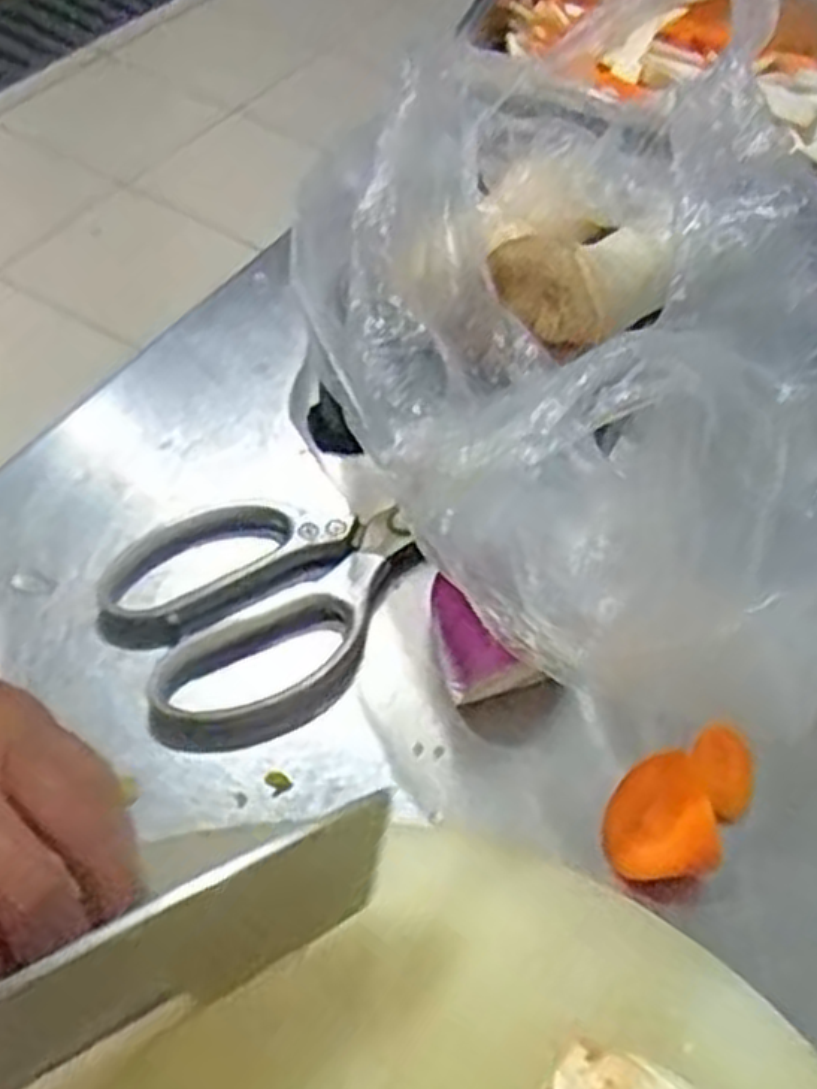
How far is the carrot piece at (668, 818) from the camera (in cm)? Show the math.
Endpoints: (661, 752), (661, 885)
Actual span ~ 5.2 cm
Apparent span = 885 - 752 = 133 px
Focal length ~ 1090 px
Distance from the camera = focal length * actual span / apparent span = 1090 * 5.2 / 133 = 42.6 cm
